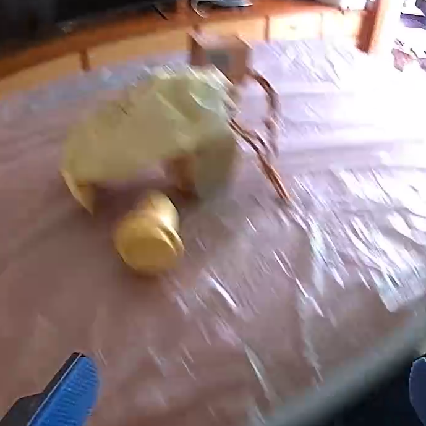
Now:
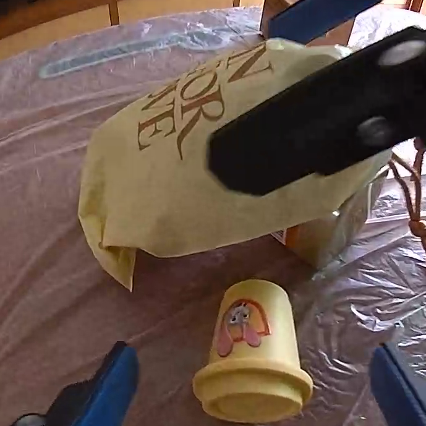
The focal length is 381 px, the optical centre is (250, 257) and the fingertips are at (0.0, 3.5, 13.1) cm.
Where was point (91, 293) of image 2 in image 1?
[68, 221]
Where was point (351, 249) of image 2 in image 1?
[227, 190]
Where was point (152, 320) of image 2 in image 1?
[103, 232]
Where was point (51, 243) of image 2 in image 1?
[43, 200]
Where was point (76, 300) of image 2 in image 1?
[59, 227]
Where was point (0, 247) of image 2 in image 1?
[9, 207]
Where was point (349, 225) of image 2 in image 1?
[213, 170]
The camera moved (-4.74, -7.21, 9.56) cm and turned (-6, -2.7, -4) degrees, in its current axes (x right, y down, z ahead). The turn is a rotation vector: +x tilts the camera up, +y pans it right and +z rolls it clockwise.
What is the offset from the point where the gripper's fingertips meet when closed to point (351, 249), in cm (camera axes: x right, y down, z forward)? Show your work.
Match in image 1: (227, 190)
Lens distortion: small
Without the rotation = (227, 190) rotated by (6, 2.7, 4) degrees = (251, 147)
Parallax in y = 147 - 249 = -102 px
Pixels from centre = 147 - 257 = -110 px
Depth = (focal length * move down - pixels from centre * move ahead) / parallax = (381 * (-7.21) - (-110) * 9.56) / (-102) = (-2747.01 - (-1051.6)) / (-102) = -1695.41 / (-102) = 16.6 cm
Right of the camera = (x - centre x) * depth / focal length = (351 - 250) * 16.6 / 381 = 4.4 cm
Down from the camera = (y - centre y) * depth / focal length = (249 - 257) * 16.6 / 381 = -0.3 cm
From the fingertips = (right, down, depth) - fingertips = (4.4, -0.3, 16.6) - (0.0, 3.5, 13.1) = (4.4, -3.8, 3.5) cm
Would closing now pinch that exact spot? no
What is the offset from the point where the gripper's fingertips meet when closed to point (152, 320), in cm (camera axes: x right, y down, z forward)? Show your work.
Match in image 1: (103, 232)
Lens distortion: small
Without the rotation = (103, 232) rotated by (6, 2.7, 4) degrees = (125, 183)
Parallax in y = 183 - 320 = -137 px
Pixels from centre = 183 - 257 = -74 px
Depth = (focal length * move down - pixels from centre * move ahead) / parallax = (381 * (-7.21) - (-74) * 9.56) / (-137) = (-2747.01 - (-707.44)) / (-137) = -2039.57 / (-137) = 14.9 cm
Right of the camera ~ -4.0 cm
Down from the camera ~ 2.6 cm
From the fingertips = (right, down, depth) - fingertips = (-4.0, 2.6, 14.9) - (0.0, 3.5, 13.1) = (-4.0, -0.9, 1.8) cm
Would closing now pinch that exact spot? no
